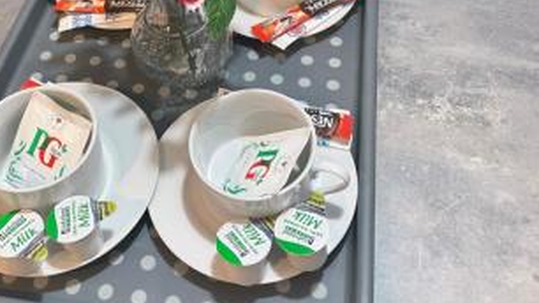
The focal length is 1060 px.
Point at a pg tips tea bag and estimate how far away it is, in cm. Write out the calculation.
Pixel: (46, 143)
Edges: (16, 187), (67, 110)
Apparent size = sqrt((67 - 16)^2 + (187 - 110)^2) = 92 px
Actual size ≈ 6.6 cm
Distance from the camera = focal length * actual size / apparent size = 1060 * 6.6 / 92 = 76.0 cm
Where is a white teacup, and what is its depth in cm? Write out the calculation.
Pixel: (254, 124)
Edges: (194, 122), (340, 189)
Apparent size = sqrt((340 - 194)^2 + (189 - 122)^2) = 161 px
Actual size ≈ 11.4 cm
Distance from the camera = focal length * actual size / apparent size = 1060 * 11.4 / 161 = 75.1 cm
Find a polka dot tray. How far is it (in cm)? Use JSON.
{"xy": [143, 261], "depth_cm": 72.0}
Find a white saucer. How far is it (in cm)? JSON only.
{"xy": [118, 187], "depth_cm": 75.1}
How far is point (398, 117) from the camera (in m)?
0.796
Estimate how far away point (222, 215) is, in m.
0.717
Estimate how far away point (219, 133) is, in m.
0.762
